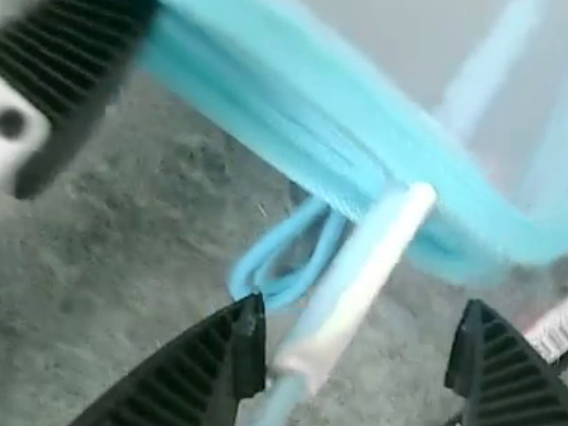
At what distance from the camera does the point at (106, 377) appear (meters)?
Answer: Its depth is about 0.249 meters.
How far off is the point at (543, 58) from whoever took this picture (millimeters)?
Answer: 228 millimeters or so.
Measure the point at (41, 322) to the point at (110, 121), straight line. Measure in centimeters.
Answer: The distance is about 8.1 centimeters.
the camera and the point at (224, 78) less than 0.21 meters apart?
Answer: Yep.
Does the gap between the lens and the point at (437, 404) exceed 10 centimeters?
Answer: Yep.
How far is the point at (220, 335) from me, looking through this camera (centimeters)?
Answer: About 11.9 centimeters.
